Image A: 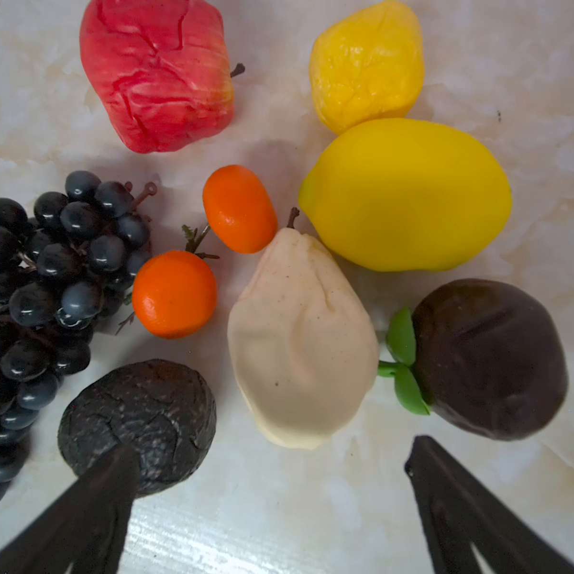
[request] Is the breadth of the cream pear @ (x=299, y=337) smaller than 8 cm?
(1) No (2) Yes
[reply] 2
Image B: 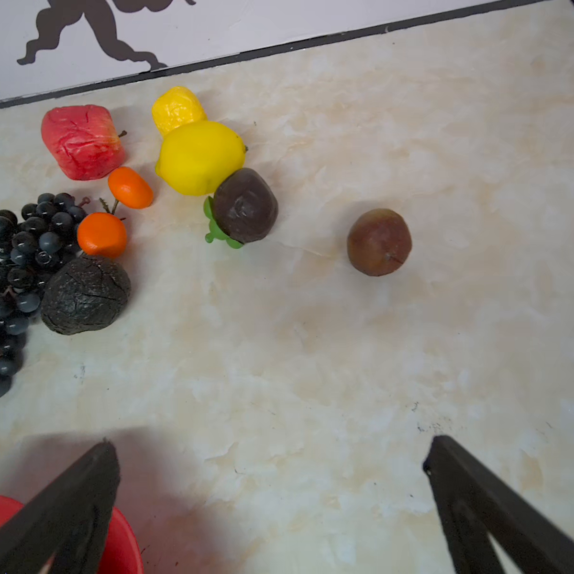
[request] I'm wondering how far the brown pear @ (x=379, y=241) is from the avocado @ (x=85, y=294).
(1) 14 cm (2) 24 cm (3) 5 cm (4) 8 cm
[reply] 2
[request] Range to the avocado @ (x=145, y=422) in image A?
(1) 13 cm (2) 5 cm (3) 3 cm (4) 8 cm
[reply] 1
